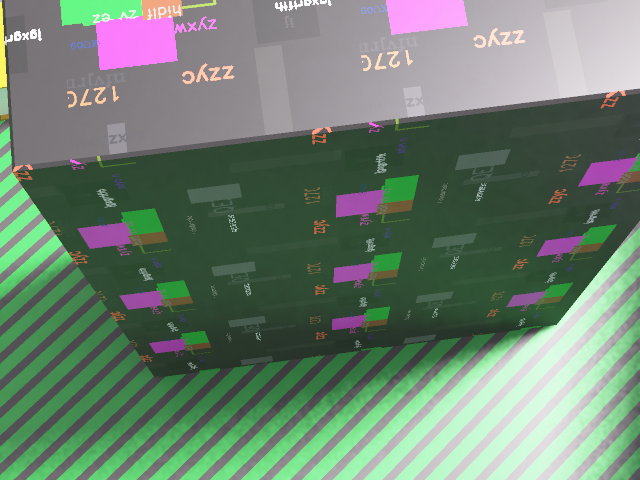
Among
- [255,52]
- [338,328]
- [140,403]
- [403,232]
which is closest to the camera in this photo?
[255,52]

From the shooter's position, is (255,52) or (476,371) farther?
(476,371)

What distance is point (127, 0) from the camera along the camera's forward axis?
25.6 centimetres

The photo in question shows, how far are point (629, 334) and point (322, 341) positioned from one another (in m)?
0.12

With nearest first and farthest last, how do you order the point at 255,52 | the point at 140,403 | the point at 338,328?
the point at 255,52, the point at 338,328, the point at 140,403

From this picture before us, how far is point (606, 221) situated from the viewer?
0.34 metres

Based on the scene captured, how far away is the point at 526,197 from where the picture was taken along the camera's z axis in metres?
0.31

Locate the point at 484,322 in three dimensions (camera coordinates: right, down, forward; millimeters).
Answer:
(60, 30, 440)

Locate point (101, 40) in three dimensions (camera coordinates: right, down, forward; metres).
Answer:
(-0.046, -0.042, 0.253)

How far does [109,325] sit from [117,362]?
0.049 ft

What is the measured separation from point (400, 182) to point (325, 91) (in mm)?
41

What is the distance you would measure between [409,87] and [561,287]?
0.567ft

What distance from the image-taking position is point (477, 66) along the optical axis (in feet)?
0.82

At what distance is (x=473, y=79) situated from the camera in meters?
0.25

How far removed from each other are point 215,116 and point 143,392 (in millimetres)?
227

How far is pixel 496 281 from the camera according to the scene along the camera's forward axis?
15.14 inches

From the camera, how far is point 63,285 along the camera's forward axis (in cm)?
46.7

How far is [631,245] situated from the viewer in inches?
18.55

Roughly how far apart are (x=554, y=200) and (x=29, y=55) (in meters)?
0.14

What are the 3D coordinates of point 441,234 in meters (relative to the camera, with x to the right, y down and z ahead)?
(0.033, -0.002, 0.327)

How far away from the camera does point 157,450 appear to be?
447mm

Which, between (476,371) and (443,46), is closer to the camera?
(443,46)

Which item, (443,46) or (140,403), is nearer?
(443,46)
